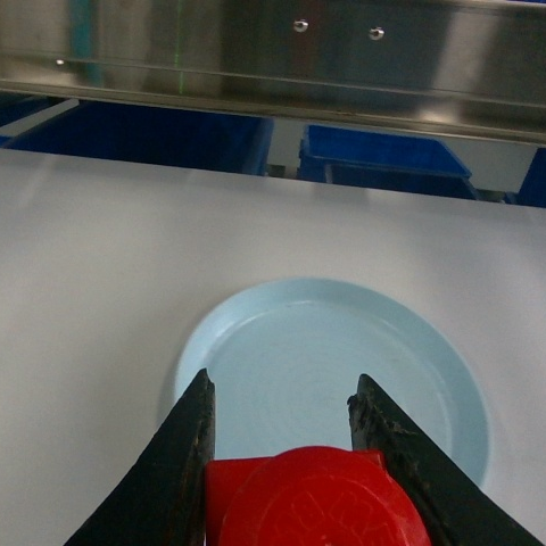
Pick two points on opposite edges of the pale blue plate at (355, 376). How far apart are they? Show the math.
Physical span ≈ 18.5 cm
Edge pixels: (180, 359), (477, 388)
Apparent span = sqrt((477 - 180)^2 + (388 - 359)^2) = 298 px
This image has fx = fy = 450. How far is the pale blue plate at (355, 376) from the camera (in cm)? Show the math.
Distance from the camera = focal length * physical span / apparent span = 450 * 18.5 / 298 = 27.9 cm
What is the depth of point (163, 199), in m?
0.434
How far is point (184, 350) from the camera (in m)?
0.278
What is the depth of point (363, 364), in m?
0.302
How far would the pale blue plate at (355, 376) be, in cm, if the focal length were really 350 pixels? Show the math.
Distance from the camera = focal length * physical span / apparent span = 350 * 18.5 / 298 = 21.7 cm
